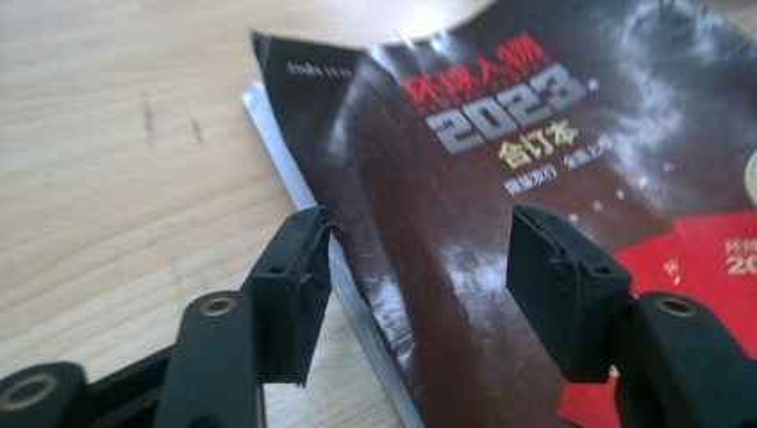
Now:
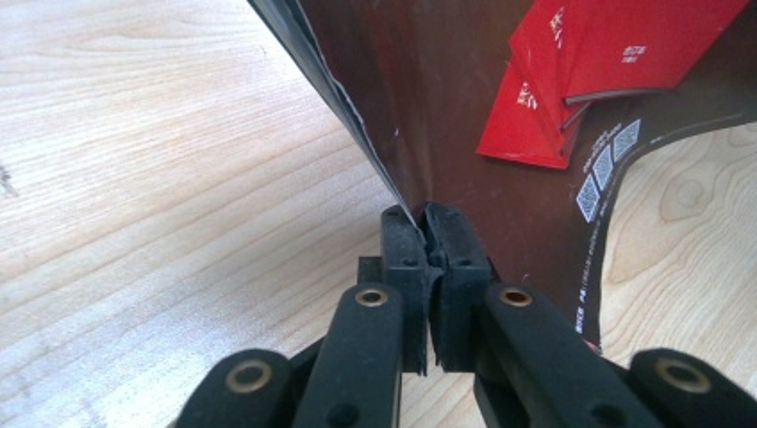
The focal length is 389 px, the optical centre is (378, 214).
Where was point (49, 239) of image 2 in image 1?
[223, 181]
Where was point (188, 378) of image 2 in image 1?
hidden
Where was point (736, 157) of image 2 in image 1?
out of view
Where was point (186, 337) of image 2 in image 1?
hidden
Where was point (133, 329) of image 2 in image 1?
hidden
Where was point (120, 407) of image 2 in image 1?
hidden
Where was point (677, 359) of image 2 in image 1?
on the gripper
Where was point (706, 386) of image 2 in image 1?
on the gripper
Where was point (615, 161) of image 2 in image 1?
out of view
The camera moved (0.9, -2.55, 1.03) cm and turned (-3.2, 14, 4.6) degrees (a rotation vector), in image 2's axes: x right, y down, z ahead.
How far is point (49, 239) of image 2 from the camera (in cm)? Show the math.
Same point in image 1: (223, 181)
Lens distortion: small
Corrected for the turn = (223, 181) rotated by (3.2, -14, -4.6) degrees = (93, 171)
Disparity in y = 171 - 239 = -68 px
Pixels from centre = 171 - 214 = -43 px
Depth = (focal length × move down - pixels from centre × move ahead) / disparity = (389 × (-2.55) - (-43) × 1.03) / (-68) = (-991.95 - (-44.29)) / (-68) = -947.66 / (-68) = 13.9 cm
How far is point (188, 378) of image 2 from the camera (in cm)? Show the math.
Same point in image 1: hidden, so can't triangulate
Depth ≈ 12.5 cm
